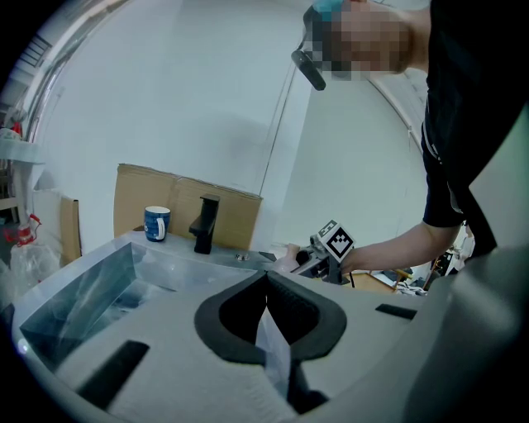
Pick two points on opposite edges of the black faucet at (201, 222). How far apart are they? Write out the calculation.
Actual size ≈ 4.7 cm
Endpoints: (193, 221), (214, 225)
Size in pixels = √((214 − 193)² + (225 − 221)²) = 21 px
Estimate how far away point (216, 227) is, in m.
0.426
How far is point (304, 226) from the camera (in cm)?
79.0
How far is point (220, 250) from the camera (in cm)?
38.3
